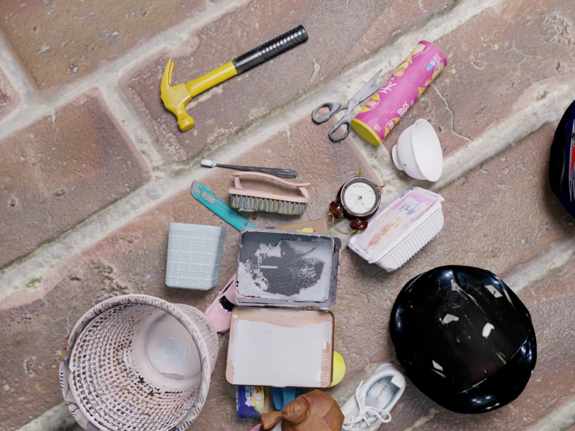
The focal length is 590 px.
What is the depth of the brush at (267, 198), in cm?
107.0
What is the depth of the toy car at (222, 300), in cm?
105.5
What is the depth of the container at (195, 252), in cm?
103.5
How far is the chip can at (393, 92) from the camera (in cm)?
111.0
